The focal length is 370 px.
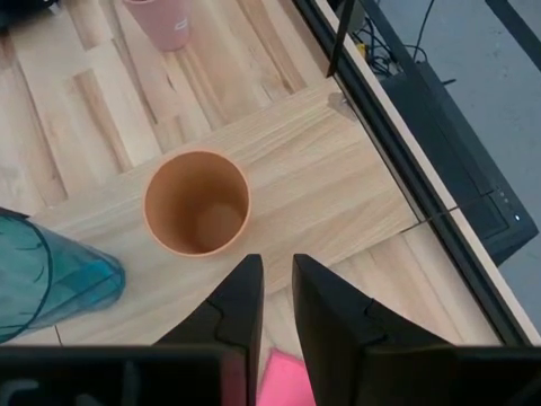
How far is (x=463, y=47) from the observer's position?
4.817ft

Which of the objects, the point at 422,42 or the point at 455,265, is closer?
the point at 455,265

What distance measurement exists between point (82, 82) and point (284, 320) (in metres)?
0.417

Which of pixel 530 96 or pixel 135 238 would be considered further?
pixel 530 96

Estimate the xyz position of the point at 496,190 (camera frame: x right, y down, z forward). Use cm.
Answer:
(48.5, -2.8, 81.1)

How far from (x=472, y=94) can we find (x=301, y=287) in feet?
5.228

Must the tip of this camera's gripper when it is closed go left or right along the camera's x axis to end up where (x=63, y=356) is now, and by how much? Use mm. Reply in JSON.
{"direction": "left", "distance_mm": 24}

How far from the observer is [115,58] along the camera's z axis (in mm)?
500

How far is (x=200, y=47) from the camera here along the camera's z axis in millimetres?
501

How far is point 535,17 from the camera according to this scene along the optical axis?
149.1cm

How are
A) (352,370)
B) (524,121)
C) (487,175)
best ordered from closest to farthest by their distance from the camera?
(352,370), (487,175), (524,121)

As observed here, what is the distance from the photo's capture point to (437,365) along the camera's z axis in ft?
0.137

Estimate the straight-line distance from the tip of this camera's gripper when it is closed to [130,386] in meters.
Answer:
0.076

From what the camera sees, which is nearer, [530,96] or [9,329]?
[9,329]

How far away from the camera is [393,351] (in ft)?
0.182

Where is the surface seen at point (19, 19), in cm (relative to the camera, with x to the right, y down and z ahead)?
(-36.4, -26.6, 50.5)

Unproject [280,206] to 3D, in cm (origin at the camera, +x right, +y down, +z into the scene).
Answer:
(1.0, 0.5, 40.9)

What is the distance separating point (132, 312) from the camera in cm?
38.4

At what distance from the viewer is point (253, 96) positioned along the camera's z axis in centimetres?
48.4

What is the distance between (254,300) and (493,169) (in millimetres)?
895

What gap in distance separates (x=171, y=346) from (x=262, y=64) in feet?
1.637

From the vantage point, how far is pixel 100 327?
0.381m

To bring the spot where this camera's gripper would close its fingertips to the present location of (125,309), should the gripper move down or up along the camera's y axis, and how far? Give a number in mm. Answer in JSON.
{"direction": "down", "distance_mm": 96}

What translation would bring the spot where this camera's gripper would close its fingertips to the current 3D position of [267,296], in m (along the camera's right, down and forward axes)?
(-0.008, 0.089, 0.316)

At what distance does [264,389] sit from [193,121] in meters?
0.336

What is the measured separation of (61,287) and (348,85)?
389mm

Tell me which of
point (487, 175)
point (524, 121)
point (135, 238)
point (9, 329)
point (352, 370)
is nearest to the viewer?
point (352, 370)
